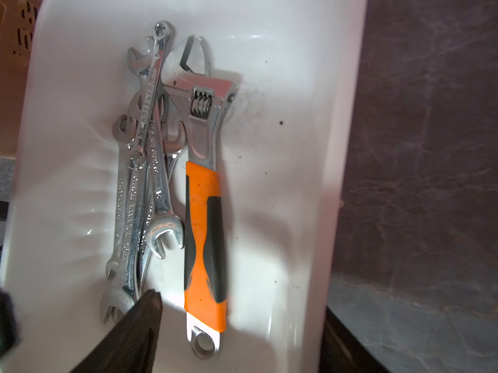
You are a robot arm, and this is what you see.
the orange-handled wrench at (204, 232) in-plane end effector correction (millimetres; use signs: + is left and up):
[+14, +4]
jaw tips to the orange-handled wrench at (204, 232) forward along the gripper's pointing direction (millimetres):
41
